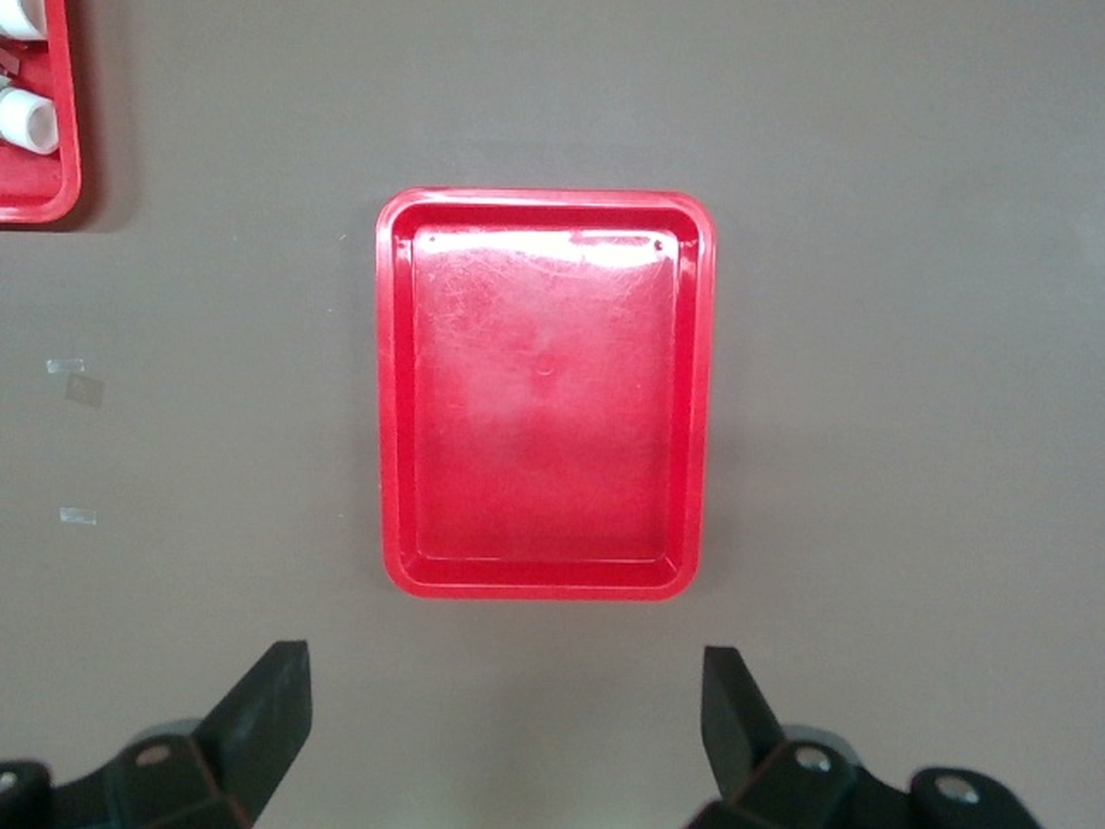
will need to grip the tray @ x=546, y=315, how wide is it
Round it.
about 26 centimeters
